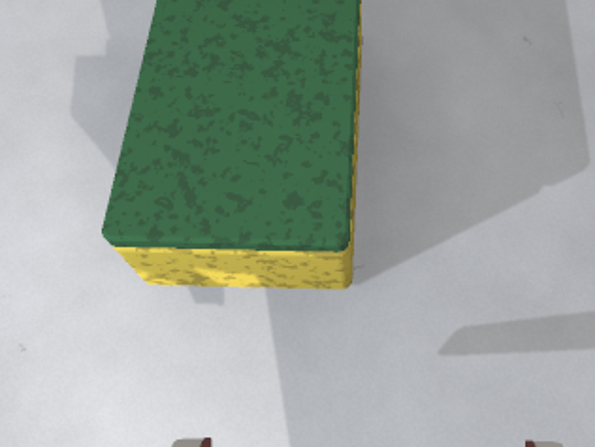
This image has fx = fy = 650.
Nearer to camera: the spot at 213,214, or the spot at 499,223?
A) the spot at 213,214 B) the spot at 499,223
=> A
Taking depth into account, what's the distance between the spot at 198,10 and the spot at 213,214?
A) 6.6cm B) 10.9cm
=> A
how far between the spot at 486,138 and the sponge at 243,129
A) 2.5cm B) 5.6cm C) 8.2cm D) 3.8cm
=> C
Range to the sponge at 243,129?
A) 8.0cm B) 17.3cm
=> B
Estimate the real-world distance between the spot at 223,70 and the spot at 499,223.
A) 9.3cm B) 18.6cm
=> A
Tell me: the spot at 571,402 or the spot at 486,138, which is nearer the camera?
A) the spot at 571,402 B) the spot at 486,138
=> A
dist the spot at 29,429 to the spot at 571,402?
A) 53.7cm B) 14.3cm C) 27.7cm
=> B
